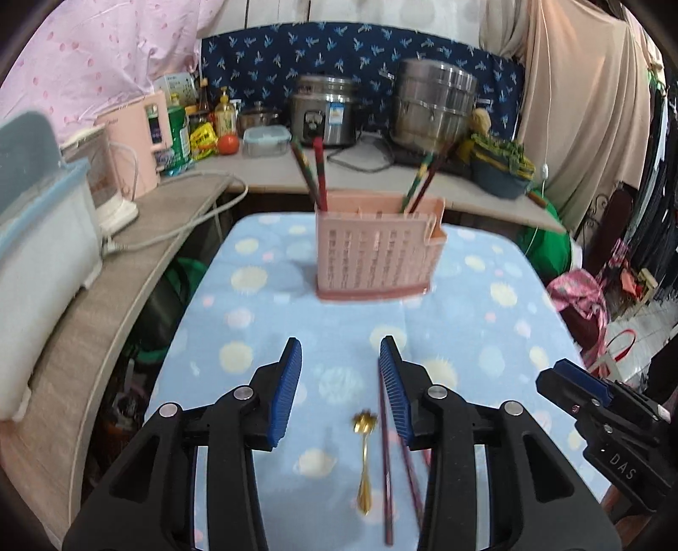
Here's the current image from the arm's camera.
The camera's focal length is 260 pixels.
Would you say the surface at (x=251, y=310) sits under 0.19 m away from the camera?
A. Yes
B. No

B. No

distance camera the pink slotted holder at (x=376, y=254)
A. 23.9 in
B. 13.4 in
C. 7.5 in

B. 13.4 in

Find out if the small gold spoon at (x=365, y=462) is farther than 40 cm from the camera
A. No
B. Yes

A. No

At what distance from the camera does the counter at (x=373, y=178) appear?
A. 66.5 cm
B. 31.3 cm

A. 66.5 cm

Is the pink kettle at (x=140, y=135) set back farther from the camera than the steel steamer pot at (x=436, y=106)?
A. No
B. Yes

A. No

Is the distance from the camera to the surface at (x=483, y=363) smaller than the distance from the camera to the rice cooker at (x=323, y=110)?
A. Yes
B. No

A. Yes

